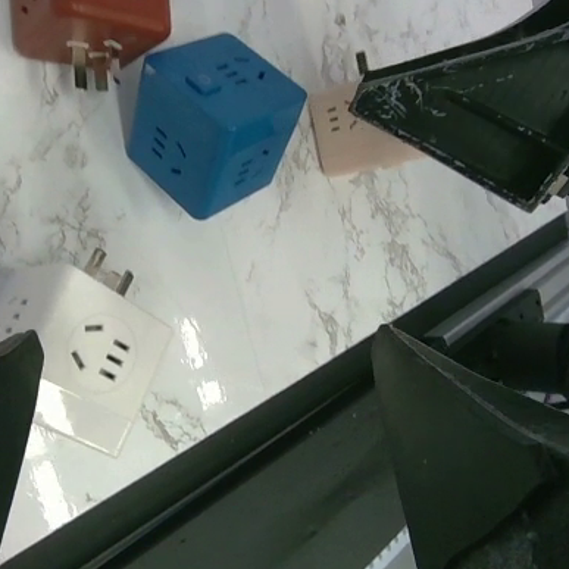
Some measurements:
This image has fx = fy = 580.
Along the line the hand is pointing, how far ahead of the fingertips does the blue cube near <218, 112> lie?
0.129 metres
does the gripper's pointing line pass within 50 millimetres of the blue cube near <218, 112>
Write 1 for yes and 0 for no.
1
